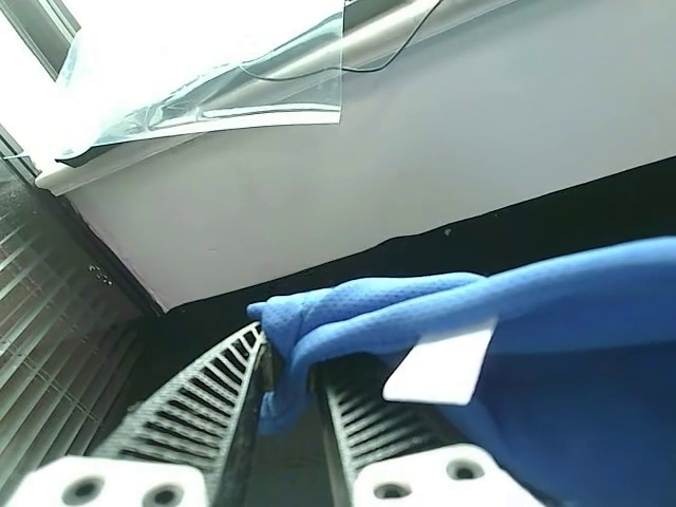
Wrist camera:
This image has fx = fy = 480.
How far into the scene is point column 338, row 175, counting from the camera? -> Approximately 661mm
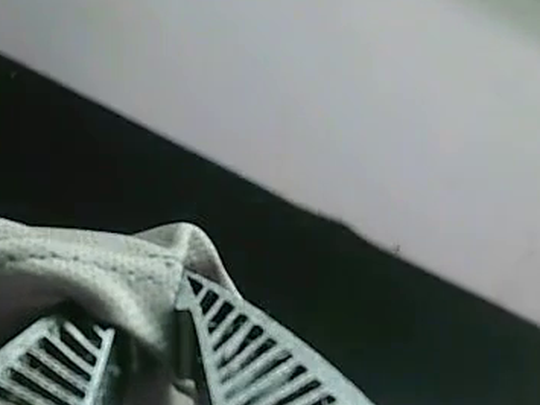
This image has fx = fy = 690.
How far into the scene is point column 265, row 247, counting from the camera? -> Approximately 530mm
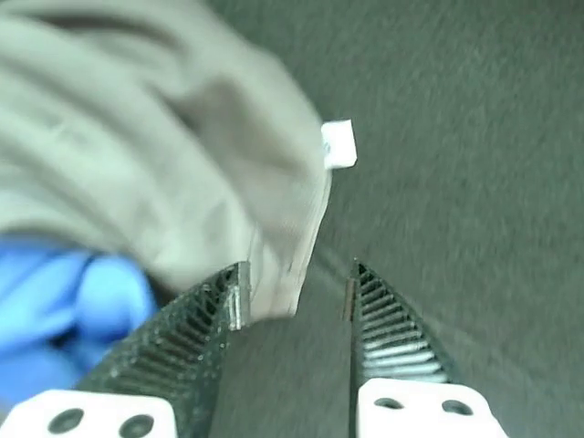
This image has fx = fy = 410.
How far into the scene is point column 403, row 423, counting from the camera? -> Approximately 73mm
